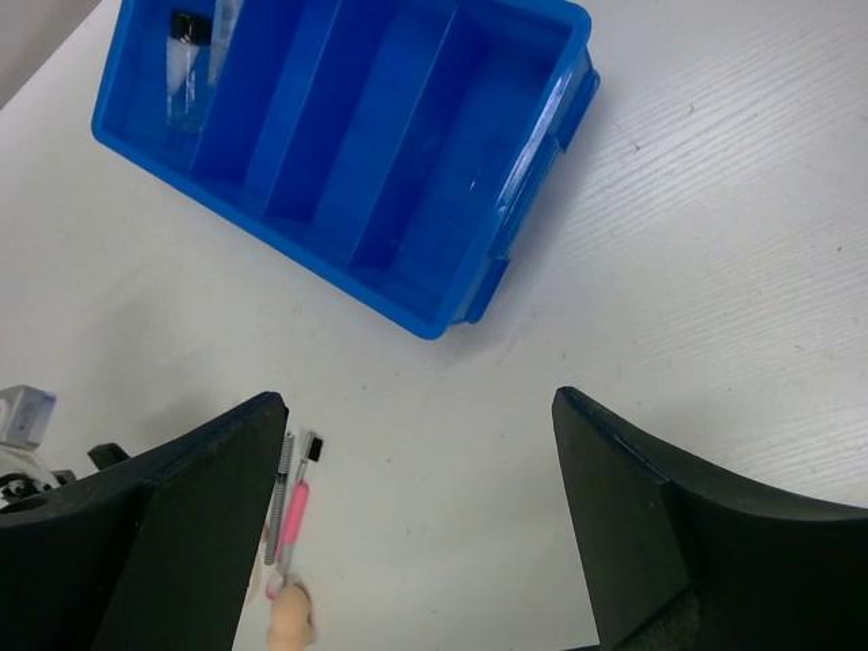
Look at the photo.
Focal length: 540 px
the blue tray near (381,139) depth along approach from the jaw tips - 29.3 cm
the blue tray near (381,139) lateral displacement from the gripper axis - 3.5 cm to the left
